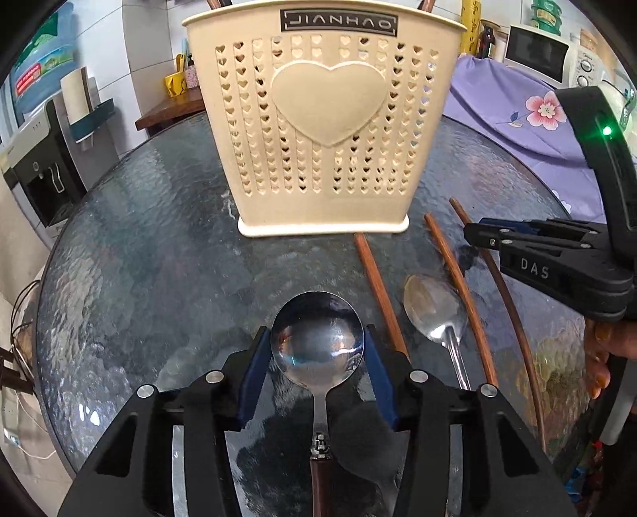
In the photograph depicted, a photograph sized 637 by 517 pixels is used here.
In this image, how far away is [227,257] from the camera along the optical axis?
16.9cm

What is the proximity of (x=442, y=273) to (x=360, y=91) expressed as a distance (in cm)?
13.1

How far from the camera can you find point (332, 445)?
0.10 m

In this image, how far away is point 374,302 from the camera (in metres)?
0.15

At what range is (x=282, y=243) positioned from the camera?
0.578 feet

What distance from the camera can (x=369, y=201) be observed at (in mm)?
159

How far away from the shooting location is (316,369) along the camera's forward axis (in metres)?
0.11

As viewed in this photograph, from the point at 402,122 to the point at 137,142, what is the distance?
964 mm

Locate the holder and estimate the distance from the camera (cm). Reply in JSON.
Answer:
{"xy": [325, 119], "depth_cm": 11.0}

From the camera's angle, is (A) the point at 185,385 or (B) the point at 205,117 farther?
(B) the point at 205,117

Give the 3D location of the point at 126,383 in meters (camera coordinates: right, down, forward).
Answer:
(-0.123, 0.074, 0.107)

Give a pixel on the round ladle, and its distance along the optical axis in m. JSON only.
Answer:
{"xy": [317, 338], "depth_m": 0.111}

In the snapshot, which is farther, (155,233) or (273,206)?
(155,233)

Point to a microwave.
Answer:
[542,56]

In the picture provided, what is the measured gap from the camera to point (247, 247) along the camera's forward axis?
0.574 feet

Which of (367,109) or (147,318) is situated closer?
(367,109)

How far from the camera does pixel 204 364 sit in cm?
12.1

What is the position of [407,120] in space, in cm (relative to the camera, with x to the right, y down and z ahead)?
(4.9, -8.1, 11.0)

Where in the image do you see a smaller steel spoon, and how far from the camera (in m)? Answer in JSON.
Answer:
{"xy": [436, 310], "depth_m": 0.135}

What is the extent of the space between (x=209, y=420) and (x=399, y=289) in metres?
0.13
